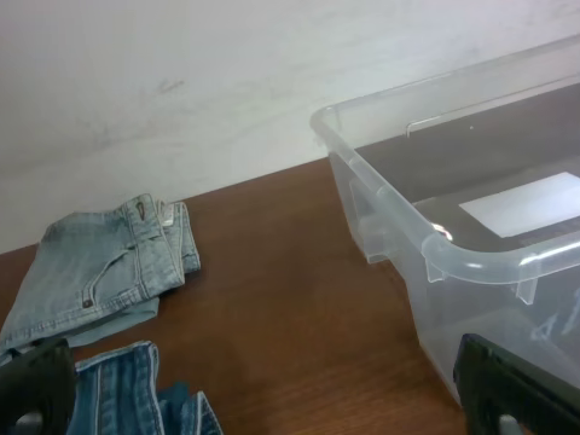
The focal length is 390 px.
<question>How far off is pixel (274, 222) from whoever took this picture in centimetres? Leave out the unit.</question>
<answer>49.9</answer>
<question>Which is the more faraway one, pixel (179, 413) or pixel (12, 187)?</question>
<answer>pixel (12, 187)</answer>
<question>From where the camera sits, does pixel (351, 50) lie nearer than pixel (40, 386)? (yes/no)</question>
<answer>no</answer>
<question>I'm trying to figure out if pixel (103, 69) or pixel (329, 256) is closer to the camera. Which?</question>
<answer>pixel (329, 256)</answer>
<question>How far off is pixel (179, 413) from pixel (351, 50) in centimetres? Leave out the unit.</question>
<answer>52.4</answer>
